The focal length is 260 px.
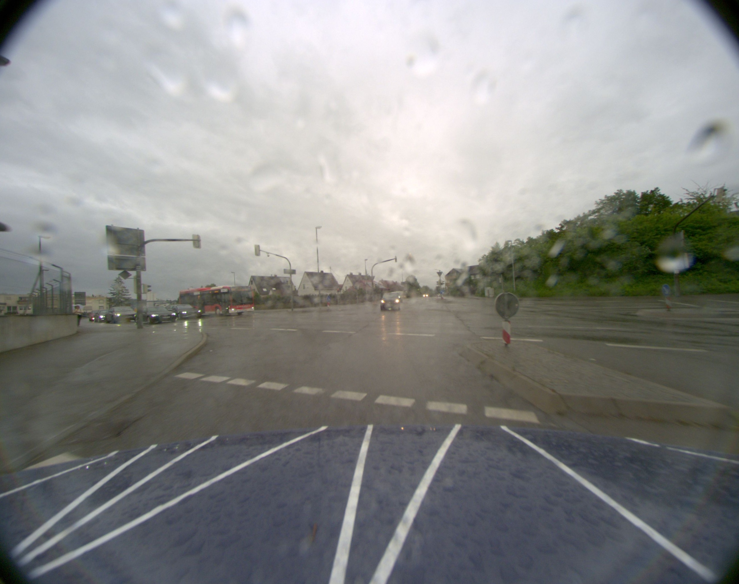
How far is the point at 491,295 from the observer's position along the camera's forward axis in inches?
1587

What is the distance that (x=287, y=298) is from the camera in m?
46.9

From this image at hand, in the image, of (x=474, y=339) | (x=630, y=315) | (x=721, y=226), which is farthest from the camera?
(x=721, y=226)

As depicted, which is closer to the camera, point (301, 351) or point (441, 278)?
point (301, 351)

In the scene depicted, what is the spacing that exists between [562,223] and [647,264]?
21.2 m

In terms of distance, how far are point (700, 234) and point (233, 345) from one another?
40373mm

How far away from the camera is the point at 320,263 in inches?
986

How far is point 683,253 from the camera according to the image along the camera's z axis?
79.7 ft

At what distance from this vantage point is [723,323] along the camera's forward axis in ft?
32.0

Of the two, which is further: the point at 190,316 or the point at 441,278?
the point at 441,278

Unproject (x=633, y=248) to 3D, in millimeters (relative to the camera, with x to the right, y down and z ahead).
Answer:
(26709, -4732, 26350)

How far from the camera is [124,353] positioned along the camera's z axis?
770 cm

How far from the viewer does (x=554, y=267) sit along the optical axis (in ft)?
112

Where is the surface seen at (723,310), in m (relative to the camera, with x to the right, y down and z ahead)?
(16.06, 0.72, 11.83)

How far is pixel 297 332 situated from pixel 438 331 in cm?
600

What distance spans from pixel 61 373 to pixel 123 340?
512 centimetres

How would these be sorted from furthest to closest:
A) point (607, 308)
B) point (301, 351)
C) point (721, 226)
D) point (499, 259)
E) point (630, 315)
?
point (499, 259)
point (721, 226)
point (607, 308)
point (630, 315)
point (301, 351)

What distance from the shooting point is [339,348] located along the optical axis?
7.75 metres

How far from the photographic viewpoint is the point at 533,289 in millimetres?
34496

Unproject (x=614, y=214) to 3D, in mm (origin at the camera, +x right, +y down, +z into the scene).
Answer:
(33091, -10843, 35238)

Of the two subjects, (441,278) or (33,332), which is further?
(441,278)

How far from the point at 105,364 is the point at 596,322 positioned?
56.0 feet

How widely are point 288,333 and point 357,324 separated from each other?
11.9 ft
